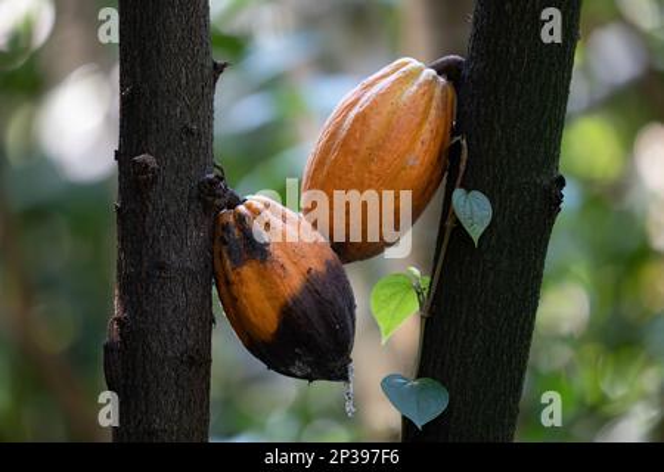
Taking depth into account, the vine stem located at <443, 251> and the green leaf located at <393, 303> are 8 cm apart.
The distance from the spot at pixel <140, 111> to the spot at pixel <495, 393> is 35 cm.
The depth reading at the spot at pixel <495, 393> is 121 cm.
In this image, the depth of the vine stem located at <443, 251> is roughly 121 cm.
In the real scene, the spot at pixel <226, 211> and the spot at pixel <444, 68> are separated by 23 cm, point to point.
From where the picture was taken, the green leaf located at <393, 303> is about 127 cm away.
